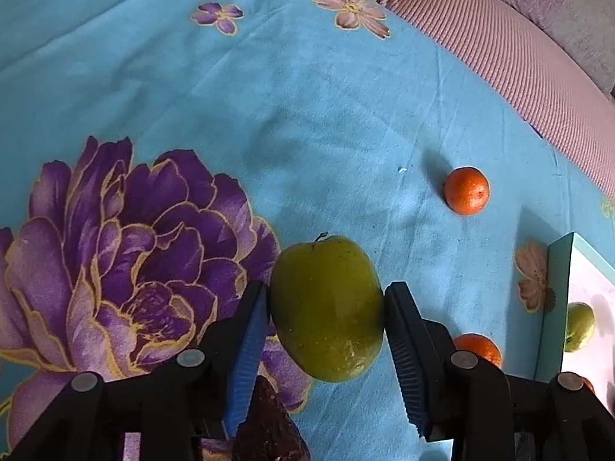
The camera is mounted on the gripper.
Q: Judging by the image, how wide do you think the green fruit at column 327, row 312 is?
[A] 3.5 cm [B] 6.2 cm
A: [A]
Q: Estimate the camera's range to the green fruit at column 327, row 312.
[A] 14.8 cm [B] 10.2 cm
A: [B]
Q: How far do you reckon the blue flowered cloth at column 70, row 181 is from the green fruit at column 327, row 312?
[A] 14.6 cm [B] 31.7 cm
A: [A]
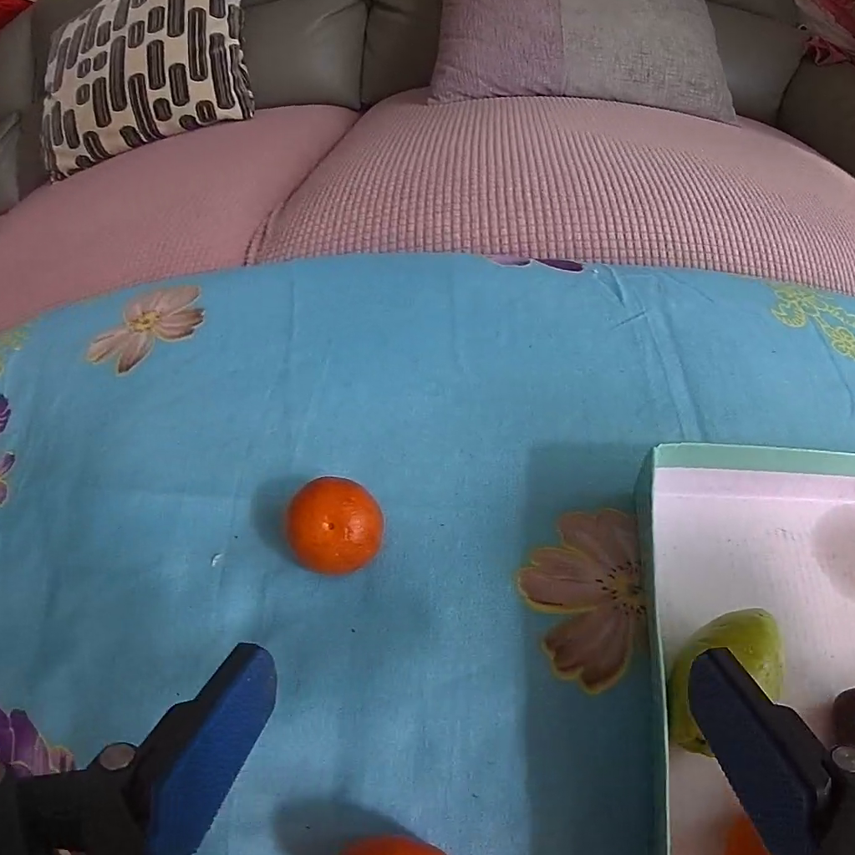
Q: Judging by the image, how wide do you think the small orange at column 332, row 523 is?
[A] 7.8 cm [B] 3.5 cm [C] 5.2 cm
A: [B]
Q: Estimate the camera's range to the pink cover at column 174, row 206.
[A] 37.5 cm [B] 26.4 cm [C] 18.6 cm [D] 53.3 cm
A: [A]
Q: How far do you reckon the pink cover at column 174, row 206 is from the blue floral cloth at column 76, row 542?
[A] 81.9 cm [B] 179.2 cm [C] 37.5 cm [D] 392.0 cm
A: [C]
